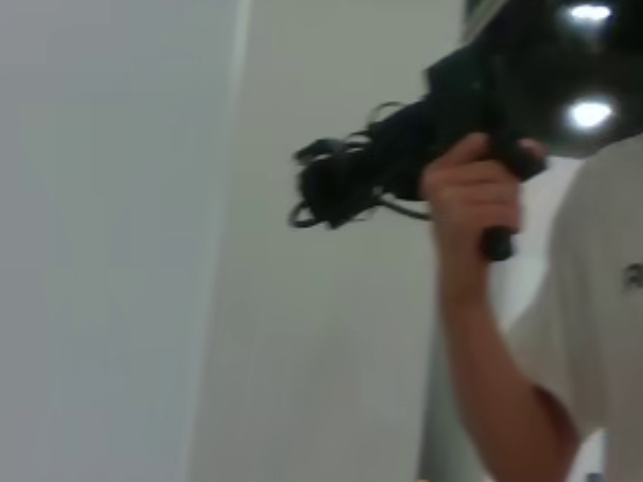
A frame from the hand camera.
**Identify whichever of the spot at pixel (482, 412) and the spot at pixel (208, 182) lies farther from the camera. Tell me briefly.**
I think the spot at pixel (482, 412).

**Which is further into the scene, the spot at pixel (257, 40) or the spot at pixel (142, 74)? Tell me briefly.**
The spot at pixel (257, 40) is the more distant one.

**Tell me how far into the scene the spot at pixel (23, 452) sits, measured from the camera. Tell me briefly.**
Roughly 72.4 cm.

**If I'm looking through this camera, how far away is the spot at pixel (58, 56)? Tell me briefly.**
Approximately 75.8 cm.

